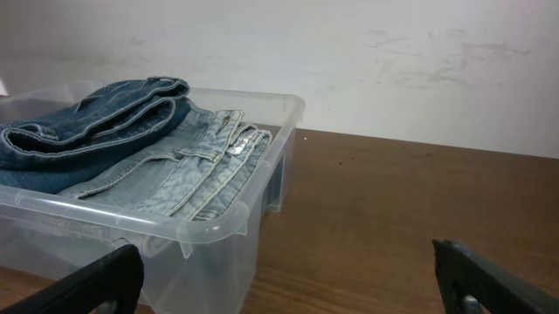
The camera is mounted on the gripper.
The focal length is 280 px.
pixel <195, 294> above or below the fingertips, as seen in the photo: below
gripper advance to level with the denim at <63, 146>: 149 mm
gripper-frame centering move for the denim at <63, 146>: 184 mm to the left, then 22 mm down
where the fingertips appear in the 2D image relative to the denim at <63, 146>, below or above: below
